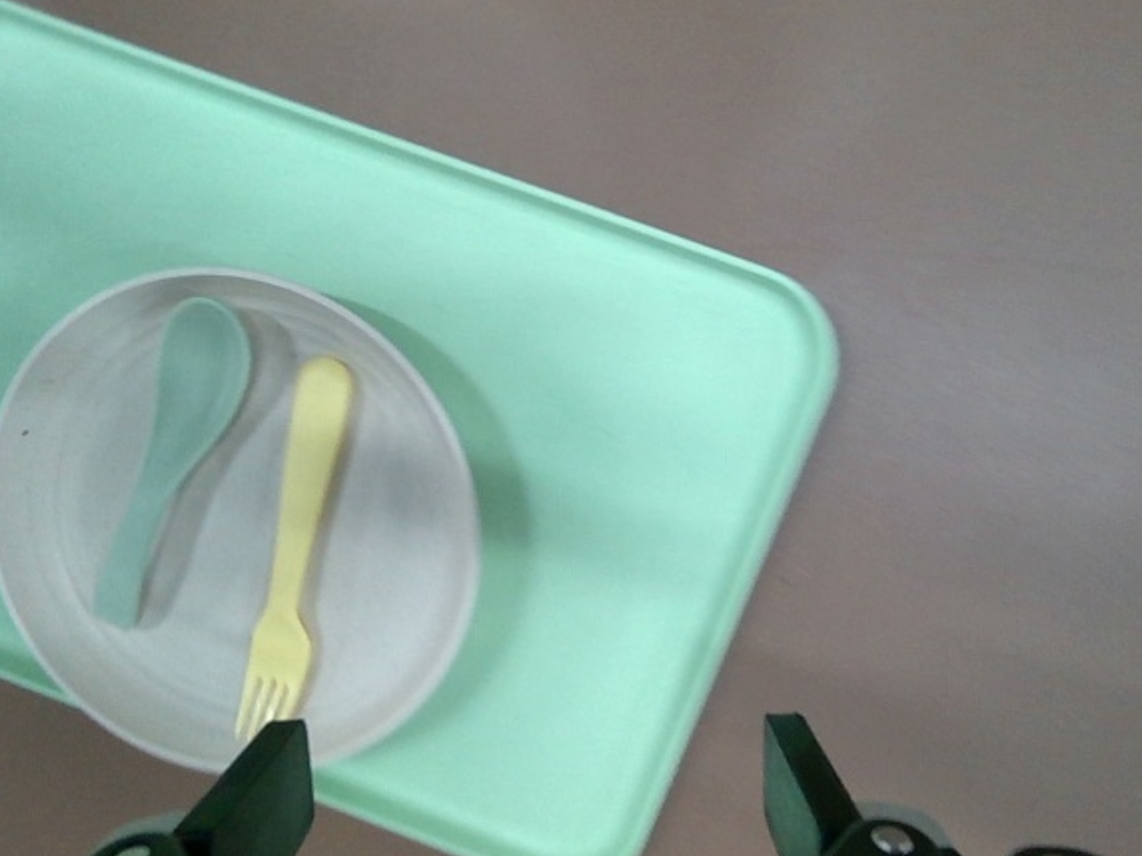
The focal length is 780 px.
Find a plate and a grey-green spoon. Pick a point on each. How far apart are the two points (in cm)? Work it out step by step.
Plate: at (396, 553), depth: about 31.3 cm
Grey-green spoon: at (206, 354), depth: about 30.1 cm
Offset across the image: about 10.7 cm
Depth offset = 31.3 - 30.1 = 1.2 cm
Total distance = sqrt(offset across the image^2 + depth offset^2) = sqrt(10.7^2 + 1.2^2) = 10.8 cm
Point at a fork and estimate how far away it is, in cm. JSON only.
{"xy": [280, 653], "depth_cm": 31.9}
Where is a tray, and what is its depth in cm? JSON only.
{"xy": [631, 378], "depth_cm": 29.6}
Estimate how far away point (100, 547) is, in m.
0.32
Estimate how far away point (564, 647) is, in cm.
31.3
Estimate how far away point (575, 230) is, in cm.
29.1
